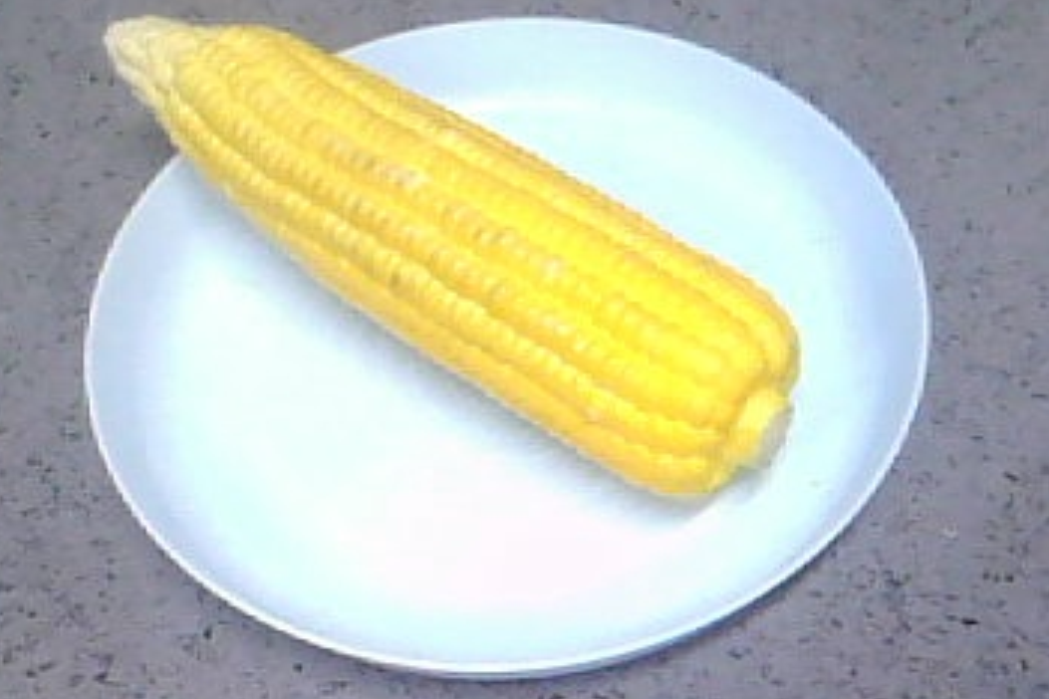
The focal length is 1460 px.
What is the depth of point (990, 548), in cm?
30.6
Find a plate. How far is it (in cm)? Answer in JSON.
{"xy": [366, 503], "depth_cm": 31.6}
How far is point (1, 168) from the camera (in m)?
0.383
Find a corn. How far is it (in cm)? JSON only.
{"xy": [632, 345], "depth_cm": 27.9}
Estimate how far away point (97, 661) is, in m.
0.304
